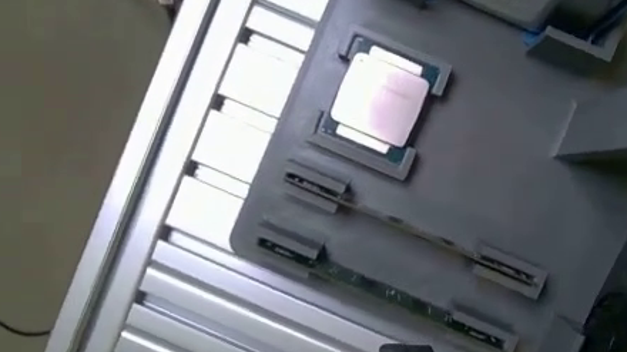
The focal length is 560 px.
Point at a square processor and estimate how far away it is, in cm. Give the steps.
Pixel: (381, 99)
Edges: (343, 83), (418, 116)
Span in the image = sqrt((418 - 343)**2 + (116 - 83)**2) = 82 px
True span ~ 4.2 cm
Depth = focal length * true span / span in the image = 560 * 4.2 / 82 = 28.7 cm
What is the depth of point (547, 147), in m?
0.300
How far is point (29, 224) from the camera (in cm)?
116.8
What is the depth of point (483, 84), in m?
0.300
